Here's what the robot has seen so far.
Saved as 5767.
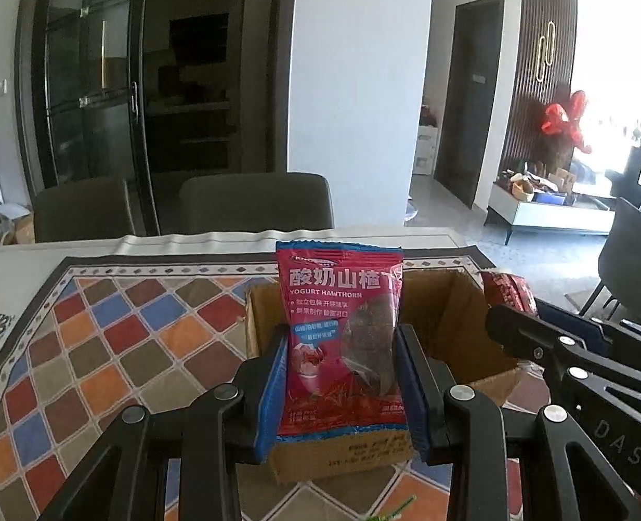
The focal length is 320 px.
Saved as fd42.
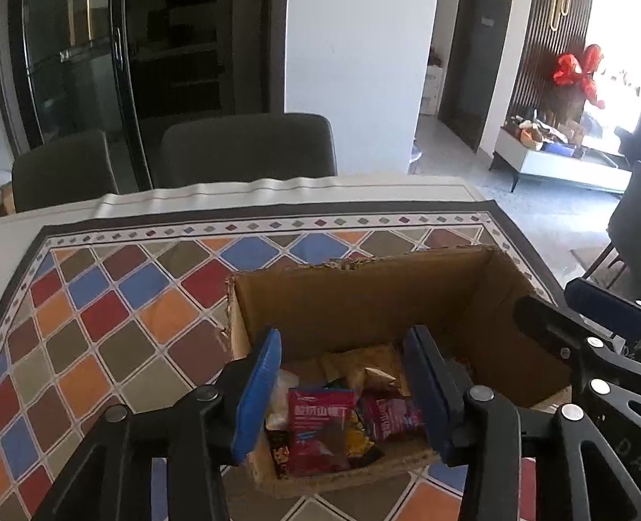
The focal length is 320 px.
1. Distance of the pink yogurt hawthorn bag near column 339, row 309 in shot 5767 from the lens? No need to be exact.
118 millimeters
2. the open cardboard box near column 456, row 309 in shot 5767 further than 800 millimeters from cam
No
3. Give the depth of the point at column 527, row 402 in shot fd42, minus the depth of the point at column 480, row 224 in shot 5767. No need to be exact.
-2268 millimeters
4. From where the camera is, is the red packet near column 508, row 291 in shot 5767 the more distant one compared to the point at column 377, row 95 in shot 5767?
No
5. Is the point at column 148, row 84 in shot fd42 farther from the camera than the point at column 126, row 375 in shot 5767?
Yes
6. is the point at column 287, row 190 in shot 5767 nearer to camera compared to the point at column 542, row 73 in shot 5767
Yes
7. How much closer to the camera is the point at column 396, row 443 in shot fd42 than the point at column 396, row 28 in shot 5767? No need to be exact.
829 millimeters
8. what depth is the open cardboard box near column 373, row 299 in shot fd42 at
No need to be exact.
266 millimeters
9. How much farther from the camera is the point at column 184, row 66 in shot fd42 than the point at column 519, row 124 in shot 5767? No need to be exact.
462 millimeters
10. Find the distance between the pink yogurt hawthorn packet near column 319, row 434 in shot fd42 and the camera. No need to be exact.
233 millimeters
